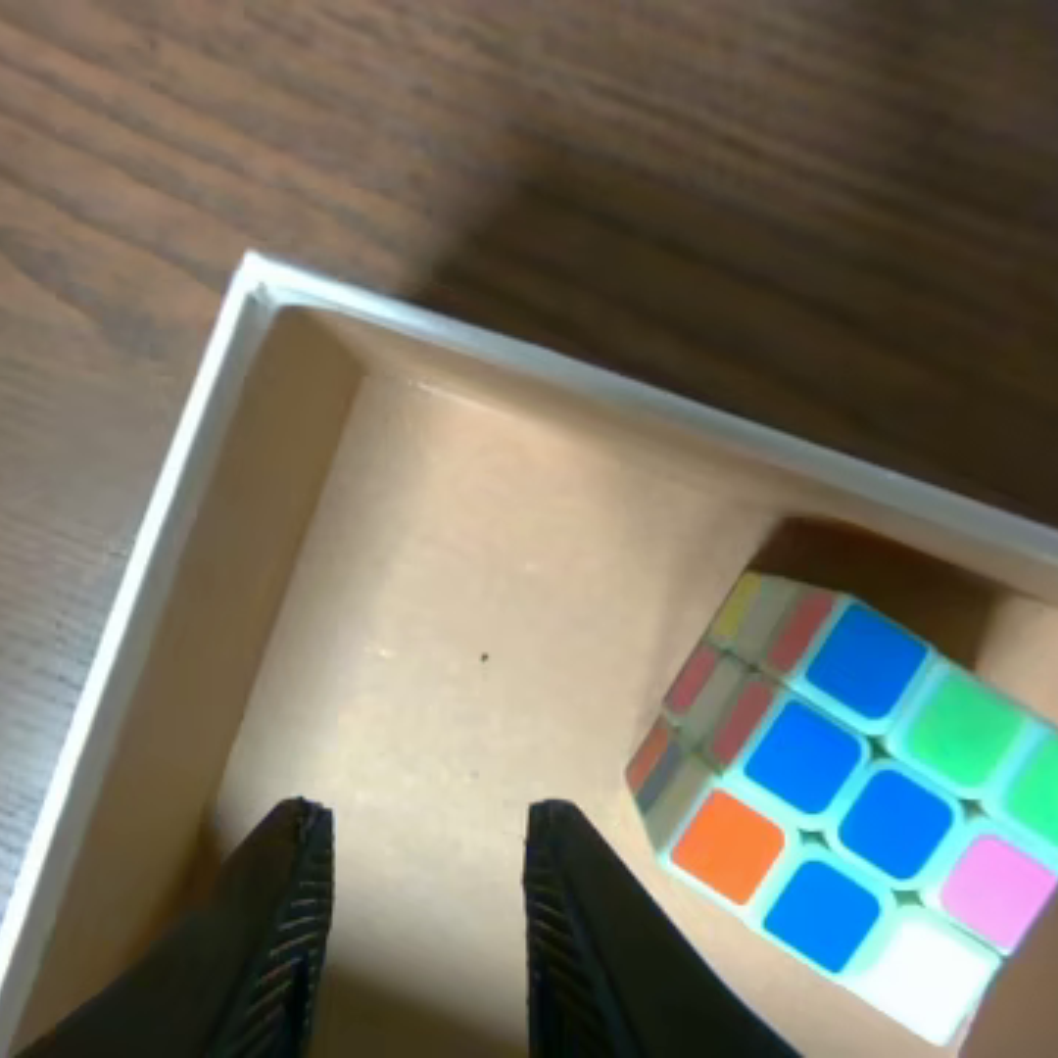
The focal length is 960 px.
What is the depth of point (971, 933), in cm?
15.8
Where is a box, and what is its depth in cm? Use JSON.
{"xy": [454, 530], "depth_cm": 21.8}
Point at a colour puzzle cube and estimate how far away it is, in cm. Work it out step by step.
Pixel: (874, 806)
Edge pixels: (769, 936), (945, 661)
Apparent size = √((945 − 769)² + (936 − 661)²) = 326 px
Actual size ≈ 5.5 cm
Depth = focal length × actual size / apparent size = 960 × 5.5 / 326 = 16.2 cm
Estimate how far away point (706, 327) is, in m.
0.21
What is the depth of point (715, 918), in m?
0.22
